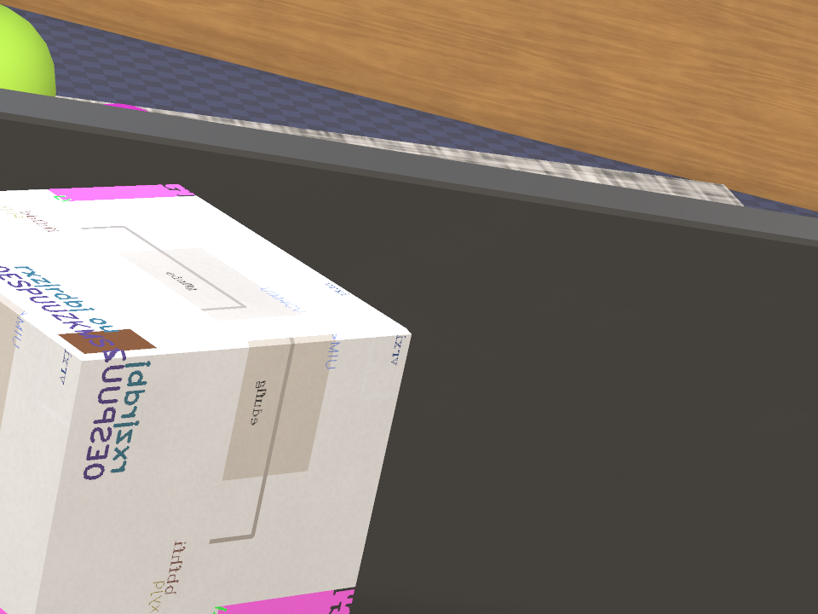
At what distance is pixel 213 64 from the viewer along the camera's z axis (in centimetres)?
381.4

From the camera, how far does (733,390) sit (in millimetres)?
739

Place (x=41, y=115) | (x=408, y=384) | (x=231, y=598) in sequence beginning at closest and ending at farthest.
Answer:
(x=231, y=598), (x=41, y=115), (x=408, y=384)

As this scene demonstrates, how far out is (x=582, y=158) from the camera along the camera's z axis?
3766 mm

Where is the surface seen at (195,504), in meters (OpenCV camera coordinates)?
(-0.035, 0.032, 0.524)

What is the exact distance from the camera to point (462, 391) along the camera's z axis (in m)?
0.739

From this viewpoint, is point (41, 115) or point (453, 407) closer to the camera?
point (41, 115)

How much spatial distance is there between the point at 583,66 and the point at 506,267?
10.099 feet

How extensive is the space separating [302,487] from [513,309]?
0.596 feet

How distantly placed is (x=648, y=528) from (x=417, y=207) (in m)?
0.141

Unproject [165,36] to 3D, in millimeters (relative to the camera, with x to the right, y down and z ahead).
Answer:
(-292, -325, 3842)

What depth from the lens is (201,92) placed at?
12.113ft

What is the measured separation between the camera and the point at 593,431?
0.753 meters

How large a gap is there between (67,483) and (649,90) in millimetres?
3279

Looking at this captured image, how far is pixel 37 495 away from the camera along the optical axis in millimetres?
509

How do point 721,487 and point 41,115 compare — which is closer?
point 41,115

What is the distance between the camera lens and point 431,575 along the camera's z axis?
80.5cm

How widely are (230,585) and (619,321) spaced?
7.90 inches

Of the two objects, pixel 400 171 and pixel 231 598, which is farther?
pixel 400 171

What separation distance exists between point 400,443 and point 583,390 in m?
0.048

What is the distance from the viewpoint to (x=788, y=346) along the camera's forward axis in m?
0.724

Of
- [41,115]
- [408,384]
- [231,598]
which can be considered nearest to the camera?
[231,598]

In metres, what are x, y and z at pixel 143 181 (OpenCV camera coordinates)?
(-0.056, -0.026, 0.675)
